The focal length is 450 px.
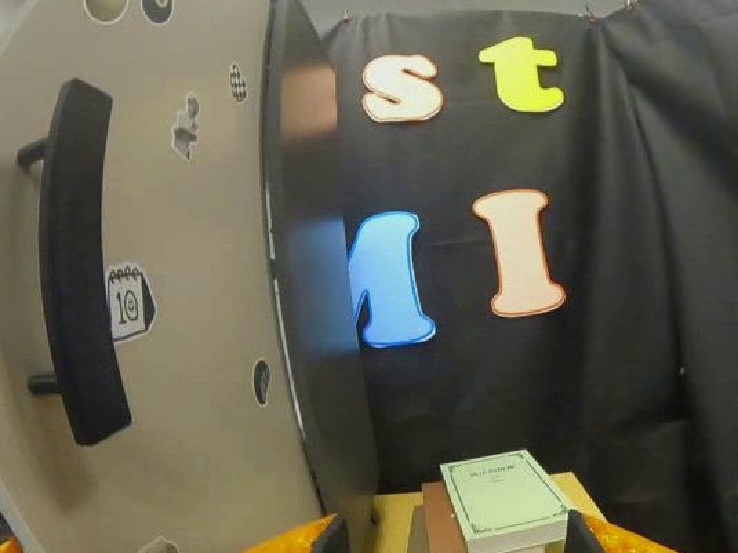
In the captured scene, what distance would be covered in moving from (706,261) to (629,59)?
58.5 centimetres

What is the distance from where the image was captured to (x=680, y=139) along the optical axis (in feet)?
2.220

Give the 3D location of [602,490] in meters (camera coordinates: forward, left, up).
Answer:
(0.800, -0.527, -0.556)

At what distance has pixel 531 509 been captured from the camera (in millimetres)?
501

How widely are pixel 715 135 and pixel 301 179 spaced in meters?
0.717

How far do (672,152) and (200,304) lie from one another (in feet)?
2.878

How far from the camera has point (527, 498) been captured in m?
0.533

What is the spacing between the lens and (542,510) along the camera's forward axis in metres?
0.488

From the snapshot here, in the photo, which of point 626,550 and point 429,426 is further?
point 429,426

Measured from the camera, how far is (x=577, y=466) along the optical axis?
2.657ft

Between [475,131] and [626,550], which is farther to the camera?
[475,131]

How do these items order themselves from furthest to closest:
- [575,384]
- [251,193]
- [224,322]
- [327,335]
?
[575,384] → [327,335] → [251,193] → [224,322]

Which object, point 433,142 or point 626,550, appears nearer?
point 626,550

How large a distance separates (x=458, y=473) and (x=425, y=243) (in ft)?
1.669

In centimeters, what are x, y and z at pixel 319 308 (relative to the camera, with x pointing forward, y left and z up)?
(52.6, 6.0, -4.2)

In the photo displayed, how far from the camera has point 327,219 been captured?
2.061 feet

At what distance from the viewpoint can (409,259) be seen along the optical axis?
888mm

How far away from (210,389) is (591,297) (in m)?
0.802

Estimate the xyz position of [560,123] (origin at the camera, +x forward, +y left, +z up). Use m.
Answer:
(0.893, -0.415, 0.417)

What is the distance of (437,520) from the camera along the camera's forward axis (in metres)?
0.564

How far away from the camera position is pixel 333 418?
0.500 m

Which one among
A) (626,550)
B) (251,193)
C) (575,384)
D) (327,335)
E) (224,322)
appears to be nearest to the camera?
(626,550)

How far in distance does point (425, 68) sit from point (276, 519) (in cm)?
103.7
